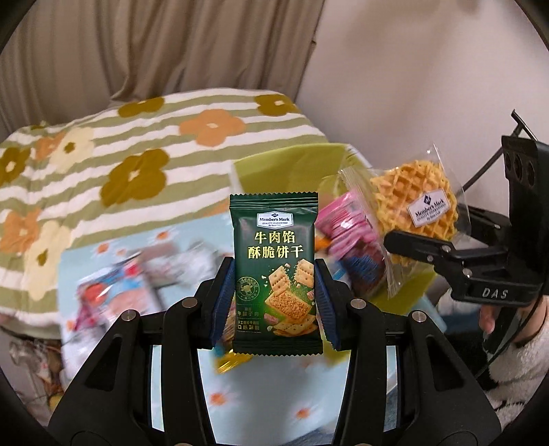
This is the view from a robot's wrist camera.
Where in the image do you see the dark green cracker packet, and how far from the camera (in mm)?
column 275, row 261, 112 mm

how much farther is the spot at column 180, row 53 compared to the spot at column 93, row 223
Around 421 mm.

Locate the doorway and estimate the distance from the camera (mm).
I can't spot any doorway.

Locate a striped flower blanket and estimate the distance from the camera (mm).
column 137, row 165, 644 mm

